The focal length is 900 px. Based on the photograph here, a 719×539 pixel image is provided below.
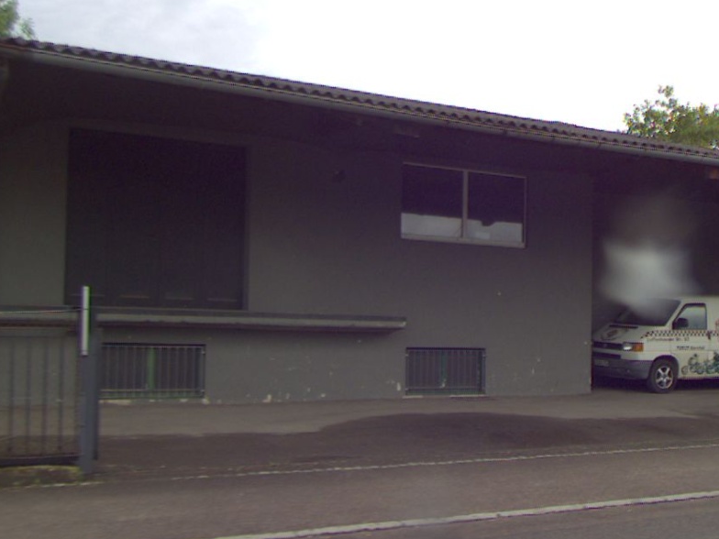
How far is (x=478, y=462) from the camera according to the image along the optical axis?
9524 millimetres

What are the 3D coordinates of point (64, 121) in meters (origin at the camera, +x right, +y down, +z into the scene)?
(-4.27, -2.07, 13.93)

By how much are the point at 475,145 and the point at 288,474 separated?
20.2 feet

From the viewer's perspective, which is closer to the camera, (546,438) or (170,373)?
(546,438)

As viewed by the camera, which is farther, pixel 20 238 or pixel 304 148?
pixel 304 148

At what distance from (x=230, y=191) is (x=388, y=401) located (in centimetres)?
410

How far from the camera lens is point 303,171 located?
15.0 metres

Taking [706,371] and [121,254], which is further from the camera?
[706,371]

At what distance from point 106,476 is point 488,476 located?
3629 millimetres

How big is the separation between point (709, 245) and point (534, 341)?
20.7ft

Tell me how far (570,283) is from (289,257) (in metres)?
5.55

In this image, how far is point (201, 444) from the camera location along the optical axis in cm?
1020

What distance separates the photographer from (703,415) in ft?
43.4

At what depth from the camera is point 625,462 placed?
9.73m

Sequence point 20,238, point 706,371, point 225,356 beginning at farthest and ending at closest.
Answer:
1. point 706,371
2. point 225,356
3. point 20,238

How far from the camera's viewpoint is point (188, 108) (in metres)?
14.3

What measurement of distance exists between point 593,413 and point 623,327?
15.8 ft

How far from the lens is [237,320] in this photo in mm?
14319

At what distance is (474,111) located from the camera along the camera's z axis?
40.2 feet

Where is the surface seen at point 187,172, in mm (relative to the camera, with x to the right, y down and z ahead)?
(-2641, -1437, 14548)

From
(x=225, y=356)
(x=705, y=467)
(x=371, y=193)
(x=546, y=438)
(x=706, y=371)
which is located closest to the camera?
(x=705, y=467)

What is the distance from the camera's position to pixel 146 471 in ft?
28.7

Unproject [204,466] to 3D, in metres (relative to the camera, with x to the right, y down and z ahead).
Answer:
(-1.53, 1.88, 9.11)
